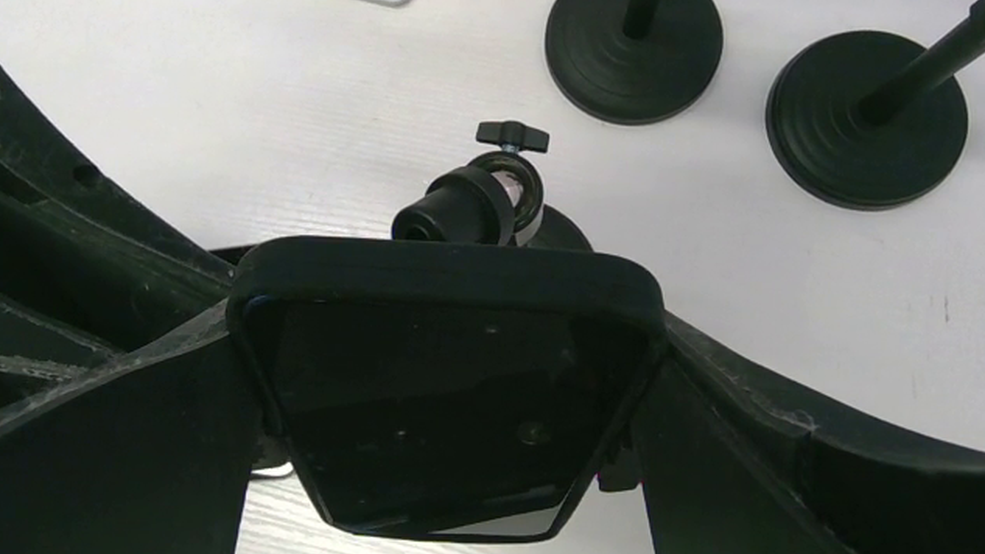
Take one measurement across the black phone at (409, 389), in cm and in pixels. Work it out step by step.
Real span ≈ 6.8 cm
Endpoints: (257, 384), (640, 399)
Span in the image = √((640 - 257)² + (399 - 384)²) = 383 px
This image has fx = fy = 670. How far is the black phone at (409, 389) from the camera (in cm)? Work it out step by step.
Depth = focal length × real span / span in the image = 670 × 6.8 / 383 = 11.9 cm
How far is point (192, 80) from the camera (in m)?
0.470
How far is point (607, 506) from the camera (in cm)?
38.8
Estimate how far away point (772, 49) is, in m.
0.429
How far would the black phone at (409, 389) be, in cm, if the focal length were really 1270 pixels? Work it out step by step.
Depth = focal length × real span / span in the image = 1270 × 6.8 / 383 = 22.5 cm
